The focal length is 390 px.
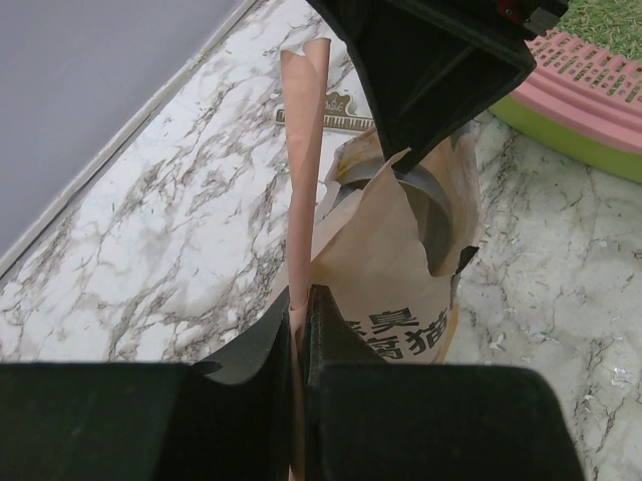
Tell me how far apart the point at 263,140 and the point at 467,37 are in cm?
39.2

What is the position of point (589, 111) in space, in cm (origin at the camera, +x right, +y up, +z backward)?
(20.4, 10.3, -29.9)

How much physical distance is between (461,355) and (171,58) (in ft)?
1.843

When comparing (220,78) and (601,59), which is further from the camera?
(220,78)

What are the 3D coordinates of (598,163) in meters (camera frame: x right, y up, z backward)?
(0.251, 0.075, -0.356)

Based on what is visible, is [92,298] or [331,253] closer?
[331,253]

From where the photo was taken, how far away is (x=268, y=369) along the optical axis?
7.3 centimetres

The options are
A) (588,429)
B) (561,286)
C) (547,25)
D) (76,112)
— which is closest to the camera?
(547,25)

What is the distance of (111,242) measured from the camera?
500 mm

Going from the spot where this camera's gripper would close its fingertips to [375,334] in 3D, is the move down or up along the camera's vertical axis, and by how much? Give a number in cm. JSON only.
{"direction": "down", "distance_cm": 2.2}

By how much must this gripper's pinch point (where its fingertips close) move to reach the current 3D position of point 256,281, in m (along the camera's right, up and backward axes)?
(-0.067, -0.020, -0.276)

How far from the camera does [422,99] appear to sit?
15.9cm

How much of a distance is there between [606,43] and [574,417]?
1.219 feet

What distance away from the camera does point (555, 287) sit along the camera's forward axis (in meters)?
0.345

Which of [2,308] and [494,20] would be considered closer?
[494,20]

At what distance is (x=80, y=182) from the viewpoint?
55.8cm

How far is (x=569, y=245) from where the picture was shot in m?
0.354

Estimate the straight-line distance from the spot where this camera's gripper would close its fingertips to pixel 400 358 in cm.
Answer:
7.5

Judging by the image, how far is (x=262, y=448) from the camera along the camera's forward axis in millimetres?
61

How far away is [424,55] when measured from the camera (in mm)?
143

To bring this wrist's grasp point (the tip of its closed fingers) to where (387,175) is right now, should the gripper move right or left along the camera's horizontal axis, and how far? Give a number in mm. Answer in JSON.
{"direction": "right", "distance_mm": 30}

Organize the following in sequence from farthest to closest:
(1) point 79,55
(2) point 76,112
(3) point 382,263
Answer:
(2) point 76,112, (1) point 79,55, (3) point 382,263

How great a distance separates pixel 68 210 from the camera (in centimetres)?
54.3

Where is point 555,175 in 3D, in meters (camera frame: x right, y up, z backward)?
(0.224, 0.068, -0.379)

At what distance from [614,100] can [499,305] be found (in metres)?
0.183

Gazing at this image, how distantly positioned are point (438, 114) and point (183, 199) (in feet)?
1.306

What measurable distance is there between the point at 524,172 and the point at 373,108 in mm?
286
